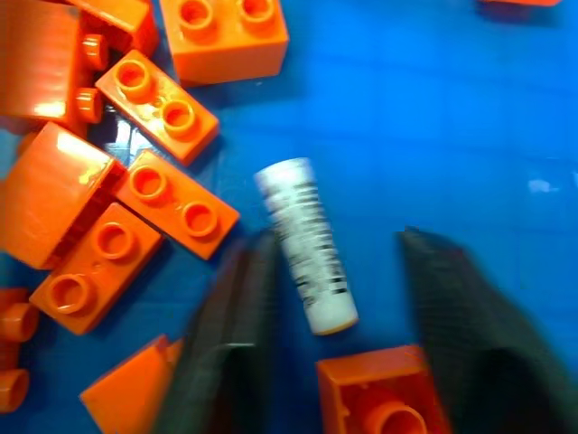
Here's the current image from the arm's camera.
the surface at x=56, y=95 z distance from camera:
3.6in
measured depth of the battery seen at x=304, y=244:
4.0in
lens-to-surface at x=341, y=357 distance:
4.1in
the surface at x=555, y=152 observed depth:
5.3in
Euclidean the battery seen at x=304, y=244–the surface at x=555, y=152:
4.3in
